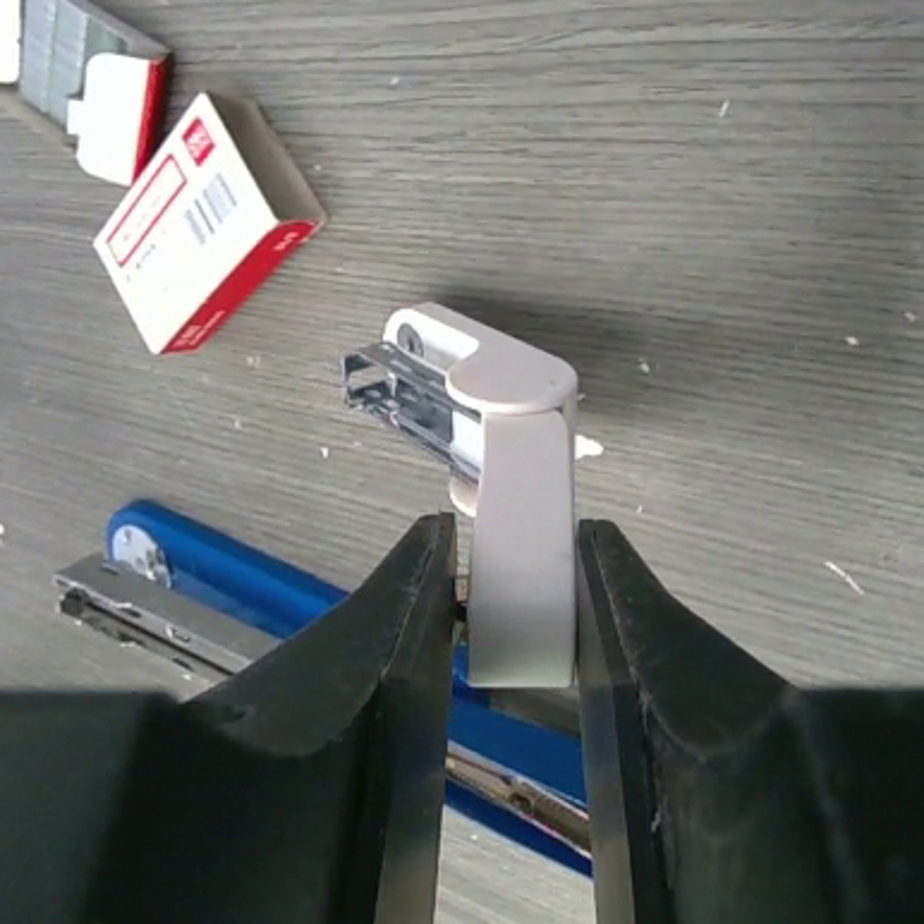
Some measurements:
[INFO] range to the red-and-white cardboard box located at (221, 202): 233 mm
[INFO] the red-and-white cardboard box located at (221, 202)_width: 42 mm
